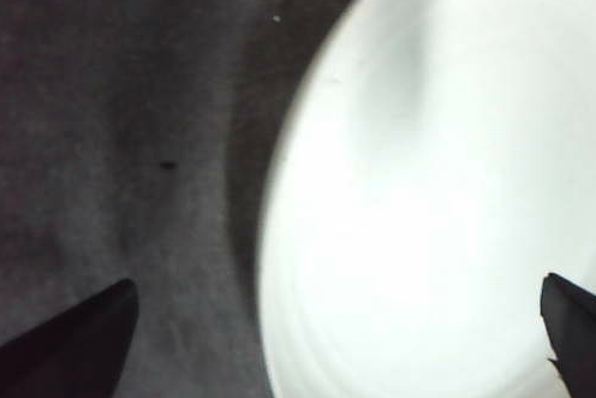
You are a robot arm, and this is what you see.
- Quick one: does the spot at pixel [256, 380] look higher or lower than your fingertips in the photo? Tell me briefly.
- The spot at pixel [256, 380] is lower in the photo.
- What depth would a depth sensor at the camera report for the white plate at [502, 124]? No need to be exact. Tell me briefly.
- That's 20 cm.
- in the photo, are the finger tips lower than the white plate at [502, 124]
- Yep.
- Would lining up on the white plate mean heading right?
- yep
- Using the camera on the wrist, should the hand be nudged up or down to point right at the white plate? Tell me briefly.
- Head up to aim at the white plate.
